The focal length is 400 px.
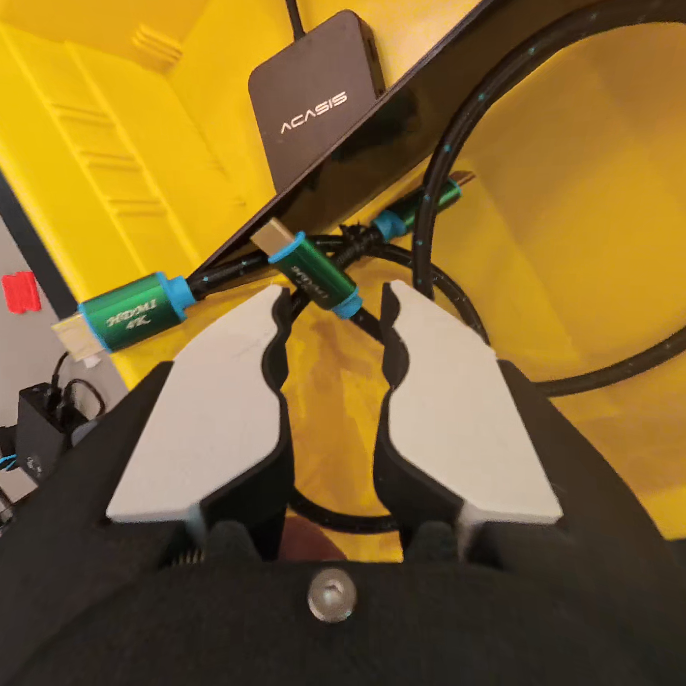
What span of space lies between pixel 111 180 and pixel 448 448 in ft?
0.549

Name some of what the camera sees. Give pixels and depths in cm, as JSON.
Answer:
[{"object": "green-and-blue plug", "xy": [313, 279], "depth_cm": 12.2}, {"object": "dark flat panel", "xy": [528, 27], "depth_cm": 10.0}, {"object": "small black box", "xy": [308, 103], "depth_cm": 16.5}]

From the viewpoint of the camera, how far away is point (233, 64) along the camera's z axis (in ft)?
0.626

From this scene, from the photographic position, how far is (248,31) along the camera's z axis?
0.183 metres

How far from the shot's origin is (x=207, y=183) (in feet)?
0.652

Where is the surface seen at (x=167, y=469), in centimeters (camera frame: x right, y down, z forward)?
(-3.0, 2.2, 6.9)

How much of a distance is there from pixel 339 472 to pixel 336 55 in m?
0.178

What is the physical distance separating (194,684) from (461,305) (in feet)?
0.496

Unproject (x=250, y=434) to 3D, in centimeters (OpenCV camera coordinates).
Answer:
(-1.7, 1.7, 7.5)

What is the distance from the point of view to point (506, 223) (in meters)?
0.161

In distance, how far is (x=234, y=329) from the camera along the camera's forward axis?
0.102 m

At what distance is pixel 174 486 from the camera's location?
0.066 metres

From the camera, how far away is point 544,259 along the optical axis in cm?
15.9

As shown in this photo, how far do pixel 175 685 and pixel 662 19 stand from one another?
0.514ft

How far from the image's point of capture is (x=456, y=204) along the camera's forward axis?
16.7cm
